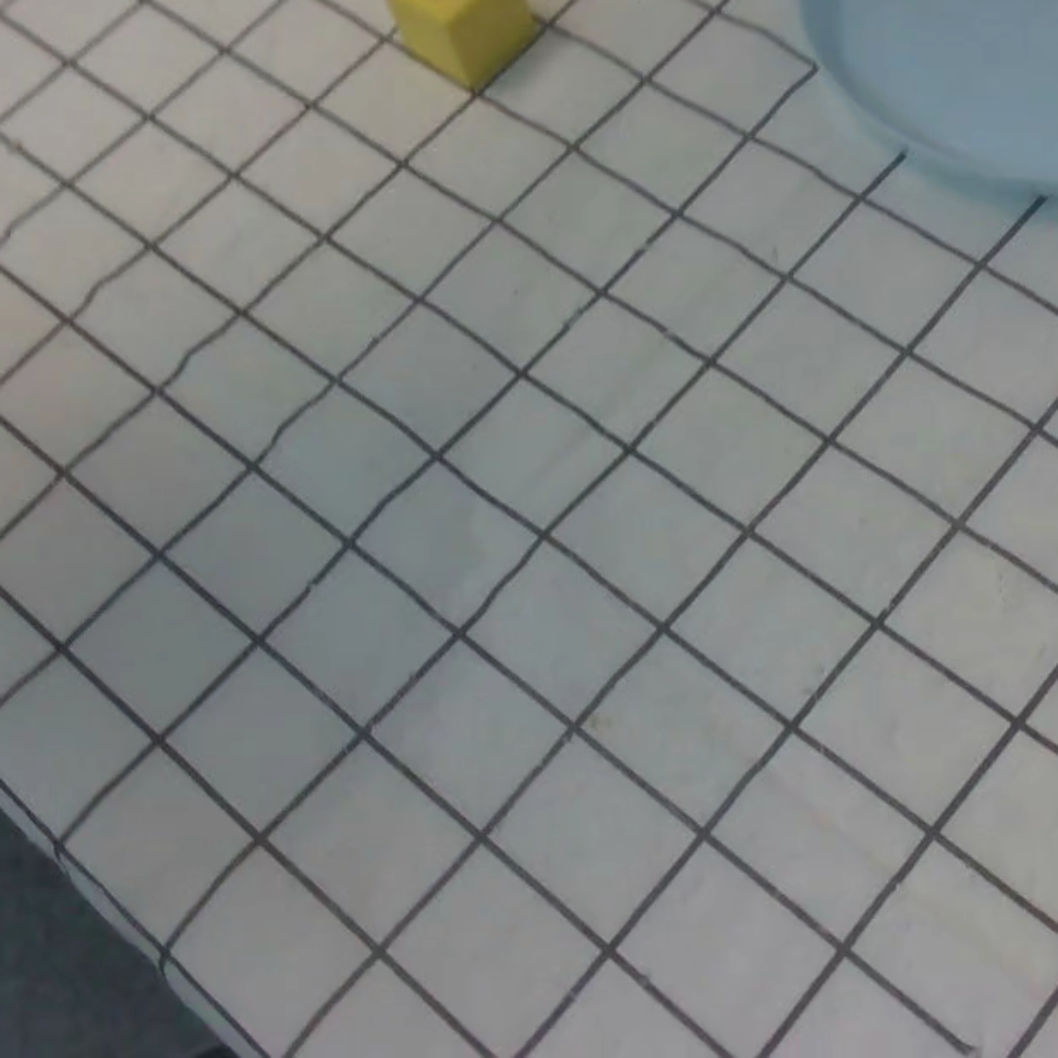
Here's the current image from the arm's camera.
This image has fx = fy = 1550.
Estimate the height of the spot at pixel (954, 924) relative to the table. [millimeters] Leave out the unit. 0
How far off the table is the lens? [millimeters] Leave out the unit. 425
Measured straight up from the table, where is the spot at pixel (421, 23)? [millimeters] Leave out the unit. 25
